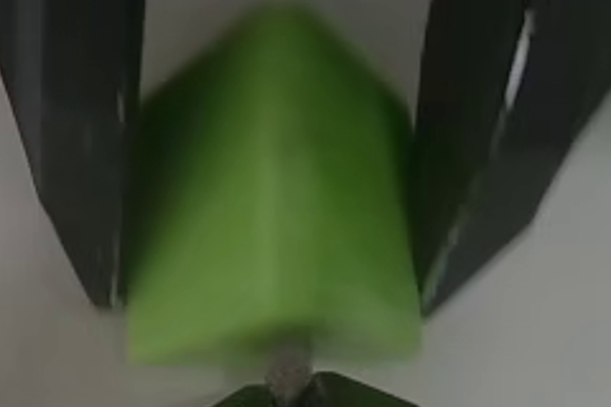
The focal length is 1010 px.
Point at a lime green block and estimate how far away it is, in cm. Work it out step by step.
Location: (273, 146)
Endpoints: (266, 9), (274, 344)
Span in the image = sqrt((274 - 266)^2 + (344 - 9)^2) = 335 px
Physical span: about 2.9 cm
Depth = focal length * physical span / span in the image = 1010 * 2.9 / 335 = 8.7 cm
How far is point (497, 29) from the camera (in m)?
0.081
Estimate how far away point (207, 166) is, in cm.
9.2
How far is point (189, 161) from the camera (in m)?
0.095
